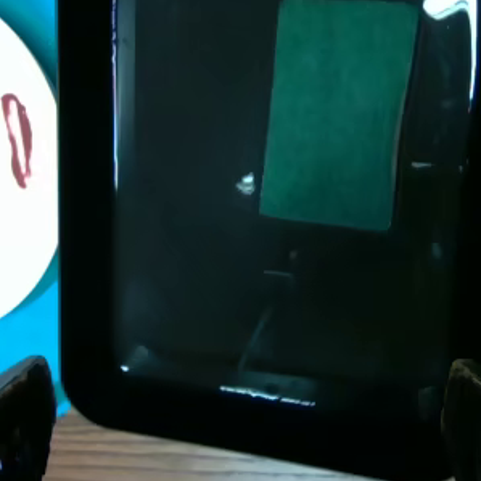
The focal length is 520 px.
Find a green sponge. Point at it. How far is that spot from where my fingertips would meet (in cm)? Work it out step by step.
Where the fingertips would meet: pixel (245, 387), depth ≈ 9.5 cm
Green sponge: pixel (345, 39), depth ≈ 20.8 cm
Ahead = object depth - fingertip depth = 20.8 - 9.5 = 11.3 cm
Right of the fingertips ≈ 4.0 cm
Down from the fingertips ≈ -9.7 cm
Total distance = √(ahead² + right² + down²) = √(11.3² + 4.0² + (-9.7)²) = 15.4 cm
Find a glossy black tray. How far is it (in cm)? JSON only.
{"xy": [267, 333], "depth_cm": 26.1}
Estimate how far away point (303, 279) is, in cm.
25.4
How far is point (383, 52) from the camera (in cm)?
20.5
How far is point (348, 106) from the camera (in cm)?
21.1
